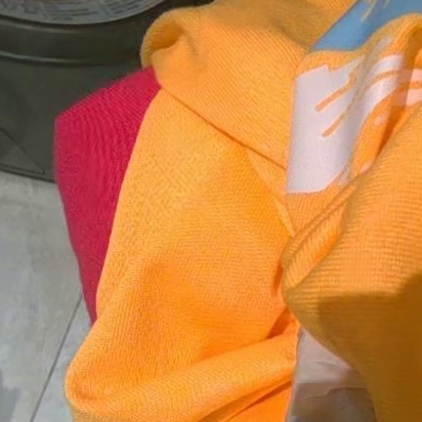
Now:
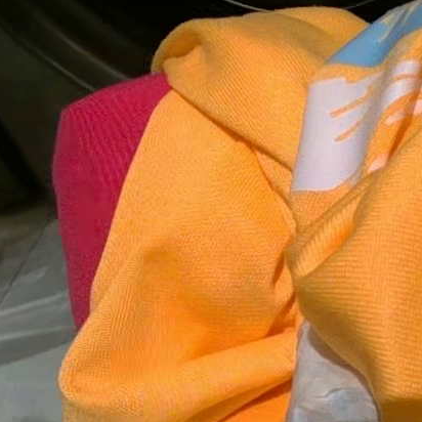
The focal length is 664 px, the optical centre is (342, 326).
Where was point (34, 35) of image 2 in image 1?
out of view
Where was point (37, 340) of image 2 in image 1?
out of view
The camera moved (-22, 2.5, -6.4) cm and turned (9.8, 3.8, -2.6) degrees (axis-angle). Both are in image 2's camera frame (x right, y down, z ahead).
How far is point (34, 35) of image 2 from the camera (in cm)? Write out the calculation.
Match in image 1: out of view, so can't triangulate
Depth ~ 64.1 cm
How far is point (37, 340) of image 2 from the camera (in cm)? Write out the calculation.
Match in image 1: out of view, so can't triangulate
Depth ~ 91.3 cm
